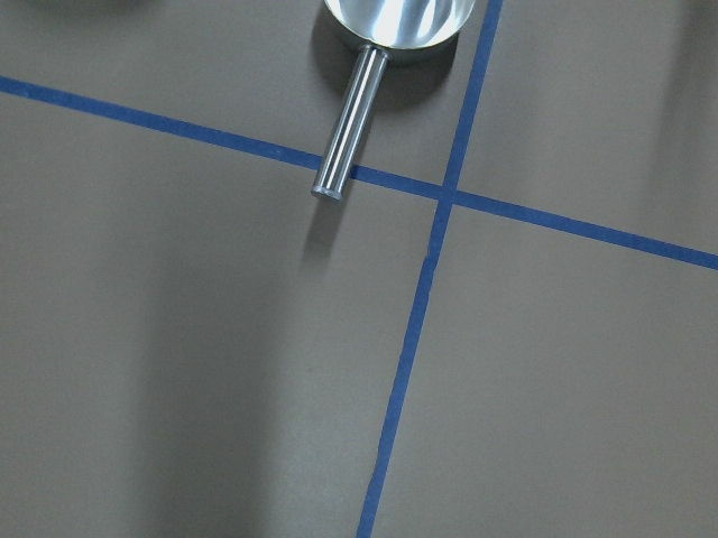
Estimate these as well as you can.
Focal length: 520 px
the spot at pixel (248, 98) depth from viewpoint: 34.8 cm
the spot at pixel (386, 272) to the spot at pixel (447, 308) dist: 4.8 cm
lens-to-spot at pixel (453, 84) distance: 35.4 cm
direct distance the spot at pixel (245, 351)–the spot at pixel (453, 84): 23.0 cm
measured depth of the spot at pixel (447, 308): 35.6 cm
the spot at pixel (386, 272) distance from viewpoint: 35.4 cm
the spot at pixel (663, 390) distance to camera: 36.3 cm
range to the spot at pixel (245, 351): 35.0 cm
